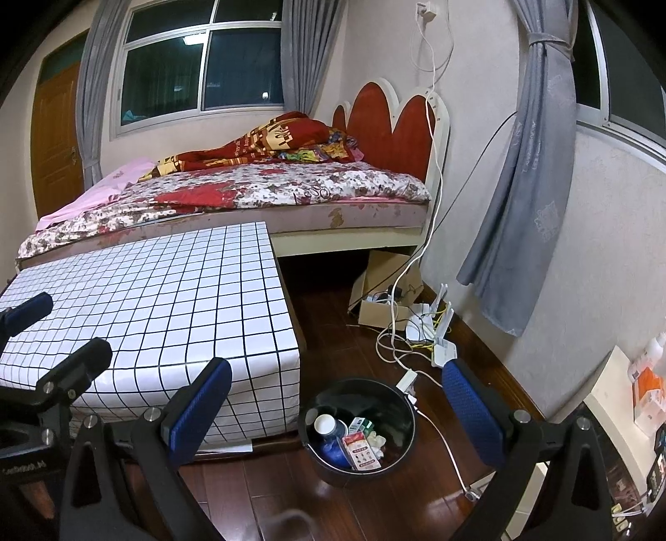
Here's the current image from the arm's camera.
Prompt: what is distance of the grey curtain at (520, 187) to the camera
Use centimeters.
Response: The depth is 50.6 cm.

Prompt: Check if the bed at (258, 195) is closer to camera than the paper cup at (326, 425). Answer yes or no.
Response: No

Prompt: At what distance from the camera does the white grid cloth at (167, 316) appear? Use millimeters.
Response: It's 379 mm away.

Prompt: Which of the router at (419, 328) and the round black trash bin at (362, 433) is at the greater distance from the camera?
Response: The router, it's more distant.

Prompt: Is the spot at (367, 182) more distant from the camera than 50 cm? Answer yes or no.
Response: Yes

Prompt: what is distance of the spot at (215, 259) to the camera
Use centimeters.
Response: 54.9 cm, roughly.

